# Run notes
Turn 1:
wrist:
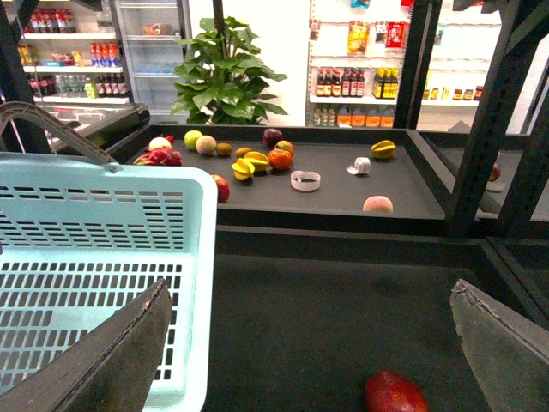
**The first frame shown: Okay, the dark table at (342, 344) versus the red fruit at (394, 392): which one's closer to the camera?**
The red fruit.

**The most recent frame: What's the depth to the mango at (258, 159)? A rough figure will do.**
123 centimeters.

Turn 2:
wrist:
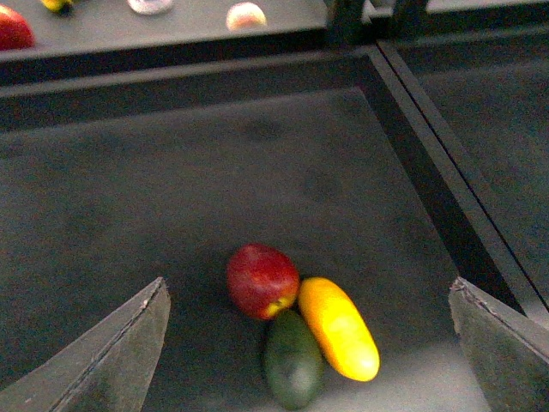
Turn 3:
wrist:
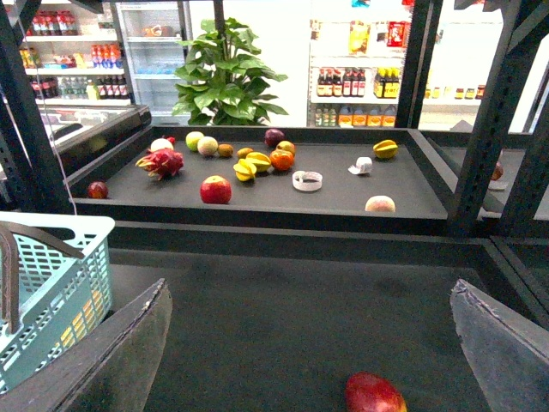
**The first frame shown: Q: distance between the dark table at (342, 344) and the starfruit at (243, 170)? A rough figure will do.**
70 centimeters.

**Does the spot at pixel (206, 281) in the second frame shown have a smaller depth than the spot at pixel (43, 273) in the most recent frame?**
Yes.

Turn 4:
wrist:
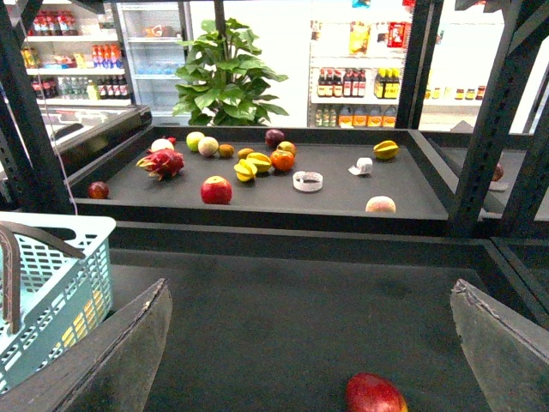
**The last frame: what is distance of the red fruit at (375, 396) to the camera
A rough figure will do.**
47 centimeters.

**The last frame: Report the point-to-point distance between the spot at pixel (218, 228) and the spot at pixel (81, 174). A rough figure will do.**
53 centimeters.

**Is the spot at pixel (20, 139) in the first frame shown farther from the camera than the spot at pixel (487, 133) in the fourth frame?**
Yes.

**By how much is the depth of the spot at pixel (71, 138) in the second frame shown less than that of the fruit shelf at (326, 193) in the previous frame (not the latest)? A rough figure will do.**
50 centimeters.

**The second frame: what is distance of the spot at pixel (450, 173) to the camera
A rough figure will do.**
46 centimeters.

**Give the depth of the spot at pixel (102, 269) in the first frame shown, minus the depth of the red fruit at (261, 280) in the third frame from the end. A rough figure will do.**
14 centimeters.

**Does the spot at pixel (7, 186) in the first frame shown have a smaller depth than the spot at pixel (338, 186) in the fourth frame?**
Yes.

